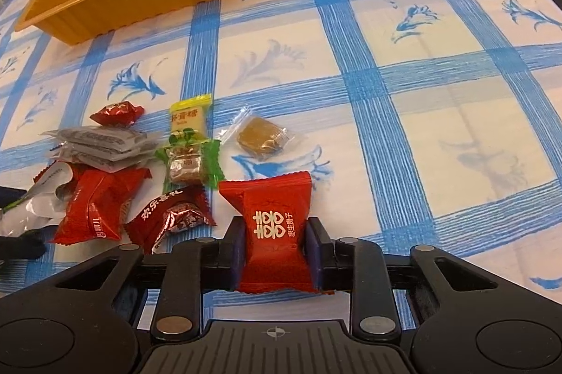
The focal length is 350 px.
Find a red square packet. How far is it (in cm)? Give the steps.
Pixel: (274, 207)
Edges: (265, 178), (269, 291)
Span in pixels = sqrt((269 - 265)**2 + (291 - 178)**2) = 113 px
True span ~ 4.6 cm
Depth = focal length * true span / span in pixels = 350 * 4.6 / 113 = 14.2 cm
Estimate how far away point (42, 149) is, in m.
0.25
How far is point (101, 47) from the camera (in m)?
0.31
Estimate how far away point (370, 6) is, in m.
0.27
